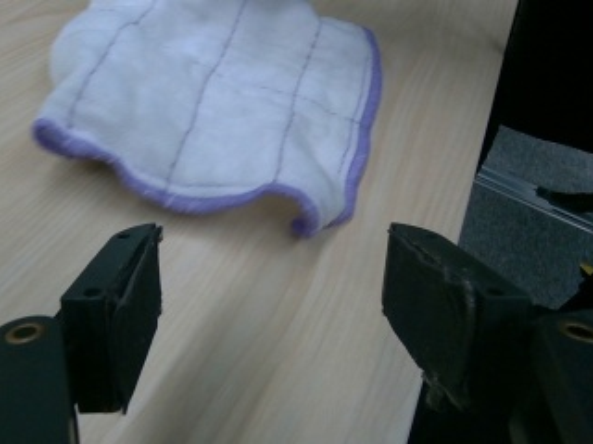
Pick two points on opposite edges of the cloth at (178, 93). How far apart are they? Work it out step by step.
True span ≈ 15.9 cm
Edge pixels: (50, 68), (368, 130)
Apparent span = √((368 - 50)² + (130 - 68)²) = 324 px
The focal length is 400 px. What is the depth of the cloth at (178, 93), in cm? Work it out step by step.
Depth = focal length · true span / apparent span = 400 · 15.9 / 324 = 19.6 cm
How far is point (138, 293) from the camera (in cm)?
7.9
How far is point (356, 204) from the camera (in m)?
0.182
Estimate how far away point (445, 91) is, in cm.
24.7
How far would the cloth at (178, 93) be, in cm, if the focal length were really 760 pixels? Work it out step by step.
Depth = focal length · true span / apparent span = 760 · 15.9 / 324 = 37.3 cm
